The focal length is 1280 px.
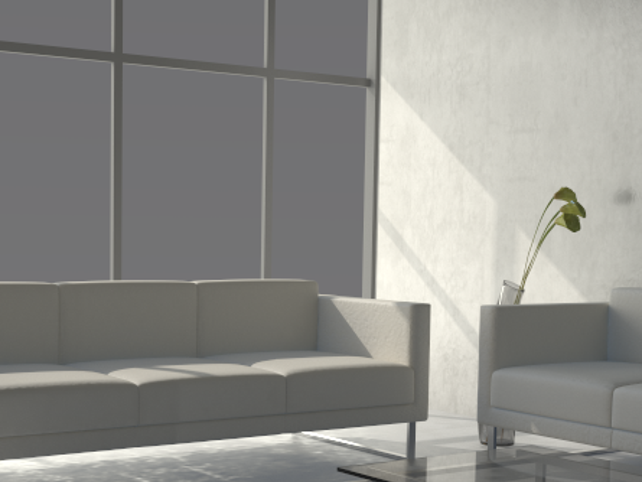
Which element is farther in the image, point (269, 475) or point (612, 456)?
point (612, 456)

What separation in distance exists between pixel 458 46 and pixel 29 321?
2.60 metres

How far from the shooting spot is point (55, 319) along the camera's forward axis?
452 centimetres

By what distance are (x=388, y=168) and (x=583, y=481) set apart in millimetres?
3223

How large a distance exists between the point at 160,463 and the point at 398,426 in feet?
4.50

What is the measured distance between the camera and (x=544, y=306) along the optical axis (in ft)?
15.7

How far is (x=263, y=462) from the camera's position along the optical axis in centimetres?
466

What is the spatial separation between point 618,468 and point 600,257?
1.81m

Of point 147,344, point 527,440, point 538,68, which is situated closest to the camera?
point 147,344

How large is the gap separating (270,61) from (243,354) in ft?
9.45

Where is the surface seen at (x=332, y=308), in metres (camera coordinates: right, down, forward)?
(0.05, 0.27, 5.11)

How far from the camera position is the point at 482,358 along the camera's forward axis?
185 inches

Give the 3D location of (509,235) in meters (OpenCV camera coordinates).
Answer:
(0.85, -0.02, 5.77)

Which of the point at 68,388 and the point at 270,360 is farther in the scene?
the point at 270,360

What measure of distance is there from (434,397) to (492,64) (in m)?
1.59

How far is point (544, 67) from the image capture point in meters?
5.62

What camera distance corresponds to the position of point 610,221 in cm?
529

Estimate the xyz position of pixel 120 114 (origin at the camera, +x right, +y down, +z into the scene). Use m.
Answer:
(-1.06, -0.66, 6.81)

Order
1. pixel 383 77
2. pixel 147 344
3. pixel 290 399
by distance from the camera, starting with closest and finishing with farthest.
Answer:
1. pixel 290 399
2. pixel 147 344
3. pixel 383 77

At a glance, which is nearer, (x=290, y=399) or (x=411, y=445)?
(x=290, y=399)

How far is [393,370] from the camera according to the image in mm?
4641

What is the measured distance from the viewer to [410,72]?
6.35 metres

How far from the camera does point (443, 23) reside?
242 inches
